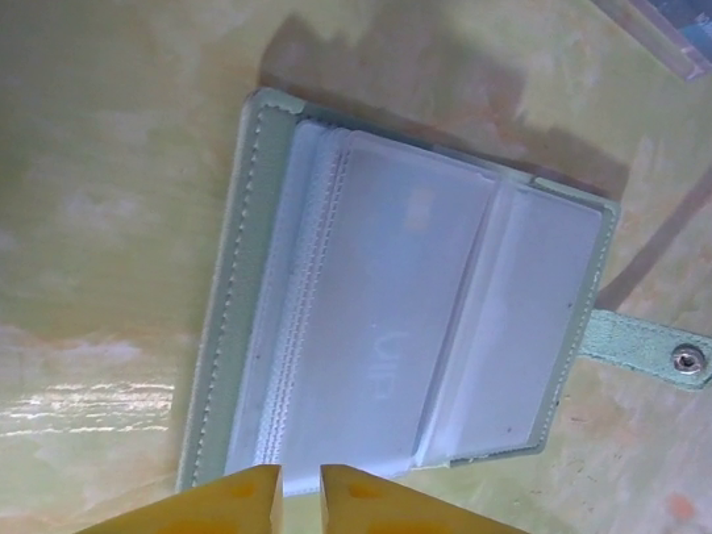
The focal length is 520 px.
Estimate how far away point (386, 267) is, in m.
0.135
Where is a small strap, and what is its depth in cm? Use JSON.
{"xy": [679, 357], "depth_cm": 19.6}
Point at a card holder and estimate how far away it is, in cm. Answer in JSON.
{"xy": [404, 284], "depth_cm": 14.1}
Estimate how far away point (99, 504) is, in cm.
12.5
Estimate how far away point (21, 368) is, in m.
0.106
